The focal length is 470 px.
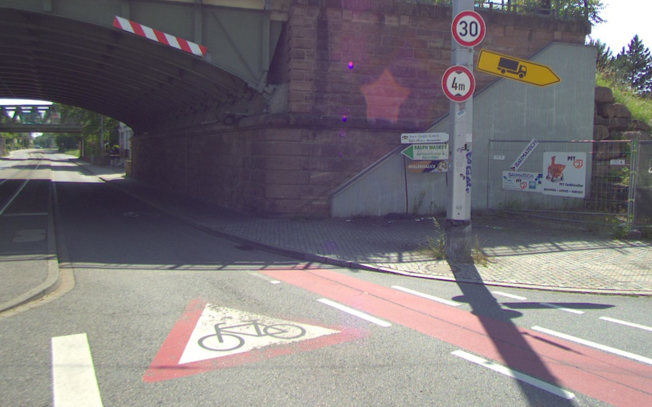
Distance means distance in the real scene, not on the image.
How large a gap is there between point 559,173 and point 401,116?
5009 millimetres

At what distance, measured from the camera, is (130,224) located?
11.8 m

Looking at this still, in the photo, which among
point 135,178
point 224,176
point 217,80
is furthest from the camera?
point 135,178

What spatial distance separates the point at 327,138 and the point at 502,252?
5586 millimetres

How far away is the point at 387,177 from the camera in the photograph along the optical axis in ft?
41.3

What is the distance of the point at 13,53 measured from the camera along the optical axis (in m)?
16.4

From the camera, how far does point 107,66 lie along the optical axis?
17228 mm

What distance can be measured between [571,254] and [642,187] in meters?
3.12

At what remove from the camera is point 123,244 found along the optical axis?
353 inches

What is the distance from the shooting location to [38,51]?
16.7 metres

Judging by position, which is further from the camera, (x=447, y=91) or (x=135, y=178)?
(x=135, y=178)

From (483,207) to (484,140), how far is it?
1.78m

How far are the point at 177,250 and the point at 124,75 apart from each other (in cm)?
1128

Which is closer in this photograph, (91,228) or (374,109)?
(91,228)

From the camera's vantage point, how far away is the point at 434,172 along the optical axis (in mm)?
12890

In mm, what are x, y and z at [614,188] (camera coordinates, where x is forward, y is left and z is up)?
(13141, -8099, 409)

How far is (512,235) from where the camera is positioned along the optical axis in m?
9.89

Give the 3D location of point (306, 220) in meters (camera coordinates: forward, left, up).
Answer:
(11.77, 0.48, -0.40)

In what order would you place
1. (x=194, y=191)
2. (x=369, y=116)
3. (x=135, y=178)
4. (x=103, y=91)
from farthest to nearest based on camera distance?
(x=135, y=178)
(x=103, y=91)
(x=194, y=191)
(x=369, y=116)

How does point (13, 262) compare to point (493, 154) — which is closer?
point (13, 262)

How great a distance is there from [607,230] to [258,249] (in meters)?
7.55

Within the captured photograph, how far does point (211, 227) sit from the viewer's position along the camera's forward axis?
1120cm

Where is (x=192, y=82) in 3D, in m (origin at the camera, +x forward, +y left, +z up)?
(14.92, 4.21, 3.68)
